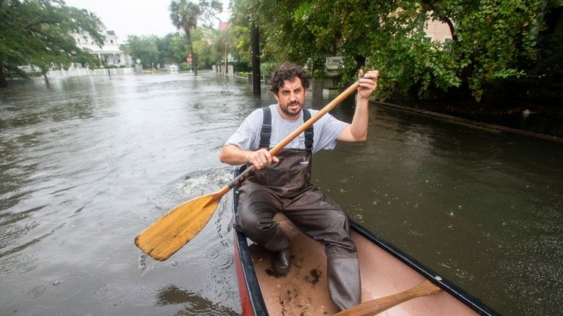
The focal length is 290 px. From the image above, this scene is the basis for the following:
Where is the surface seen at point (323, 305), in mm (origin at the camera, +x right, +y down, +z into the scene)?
(336, 1177, 2332)

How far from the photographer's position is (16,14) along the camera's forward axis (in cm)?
2089

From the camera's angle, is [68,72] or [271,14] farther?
[68,72]

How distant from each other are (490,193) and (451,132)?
4255mm

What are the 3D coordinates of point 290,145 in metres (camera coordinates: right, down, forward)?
(0.08, -0.11, 2.68)

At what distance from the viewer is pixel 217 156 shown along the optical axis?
6.48 m

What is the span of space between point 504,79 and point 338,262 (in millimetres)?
9737

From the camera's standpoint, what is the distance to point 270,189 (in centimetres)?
270

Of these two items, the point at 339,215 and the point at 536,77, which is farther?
the point at 536,77

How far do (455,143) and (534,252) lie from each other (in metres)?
4.59

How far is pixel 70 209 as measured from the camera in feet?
13.7

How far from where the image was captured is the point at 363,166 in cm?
586

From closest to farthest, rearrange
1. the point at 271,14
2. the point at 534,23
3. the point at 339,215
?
1. the point at 339,215
2. the point at 534,23
3. the point at 271,14

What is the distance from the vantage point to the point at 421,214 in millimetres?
4098

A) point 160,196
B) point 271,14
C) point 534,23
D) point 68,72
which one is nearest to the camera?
point 160,196

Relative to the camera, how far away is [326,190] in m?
4.84

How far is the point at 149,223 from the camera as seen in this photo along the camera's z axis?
153 inches

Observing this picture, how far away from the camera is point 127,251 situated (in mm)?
3344

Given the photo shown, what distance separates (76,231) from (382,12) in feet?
28.5

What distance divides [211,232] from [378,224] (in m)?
2.17

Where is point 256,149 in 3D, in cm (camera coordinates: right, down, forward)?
(-24, -8, 277)

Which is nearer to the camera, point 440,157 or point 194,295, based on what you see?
point 194,295

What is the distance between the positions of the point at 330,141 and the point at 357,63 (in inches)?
392
